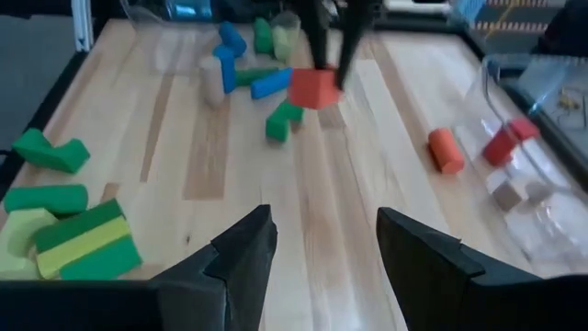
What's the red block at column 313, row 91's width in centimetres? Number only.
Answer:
4.0
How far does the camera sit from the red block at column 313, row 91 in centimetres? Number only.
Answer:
22.8
